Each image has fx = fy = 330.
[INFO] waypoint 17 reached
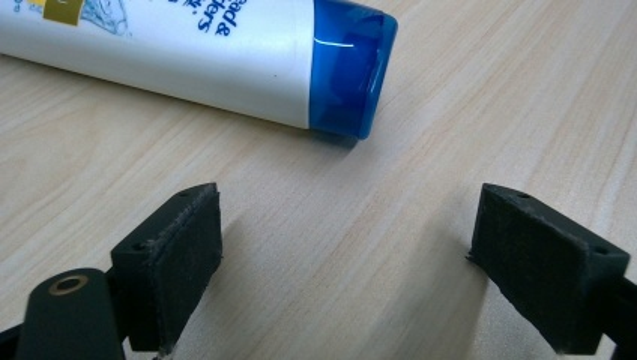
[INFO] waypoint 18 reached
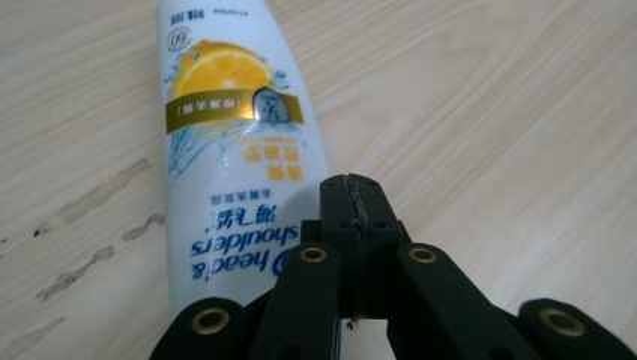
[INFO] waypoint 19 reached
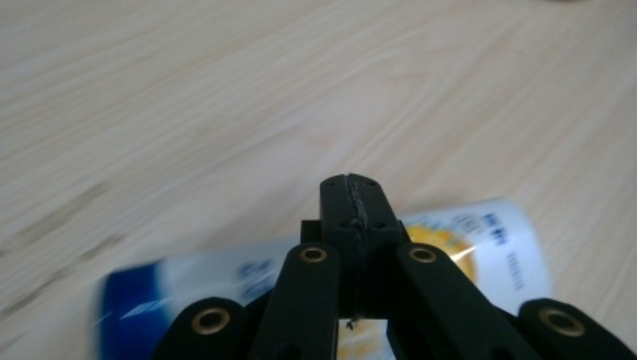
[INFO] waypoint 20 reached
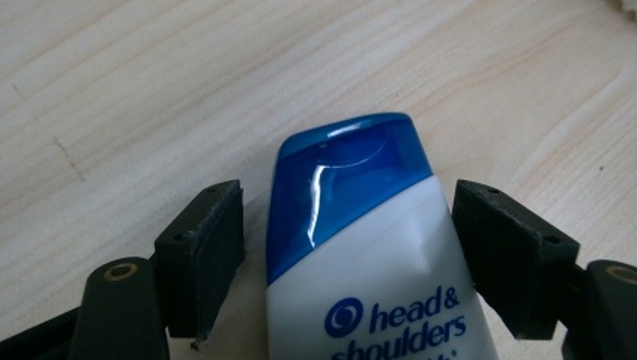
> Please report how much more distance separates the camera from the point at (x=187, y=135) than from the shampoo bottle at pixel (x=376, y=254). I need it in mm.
42
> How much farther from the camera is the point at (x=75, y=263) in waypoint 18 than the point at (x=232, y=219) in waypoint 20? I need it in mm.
43
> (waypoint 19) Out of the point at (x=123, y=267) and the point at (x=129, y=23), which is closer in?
point at (x=123, y=267)
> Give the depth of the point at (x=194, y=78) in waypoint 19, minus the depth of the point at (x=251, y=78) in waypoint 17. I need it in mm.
79
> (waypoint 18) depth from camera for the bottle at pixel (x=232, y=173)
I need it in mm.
115
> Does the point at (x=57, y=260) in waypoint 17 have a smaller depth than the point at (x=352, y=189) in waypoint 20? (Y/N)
N
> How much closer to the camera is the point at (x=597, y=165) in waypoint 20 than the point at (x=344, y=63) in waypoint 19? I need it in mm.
77
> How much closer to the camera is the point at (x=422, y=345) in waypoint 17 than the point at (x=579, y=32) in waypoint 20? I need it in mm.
44
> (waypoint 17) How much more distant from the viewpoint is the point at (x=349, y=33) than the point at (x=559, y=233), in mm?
36
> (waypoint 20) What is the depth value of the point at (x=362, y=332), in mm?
84
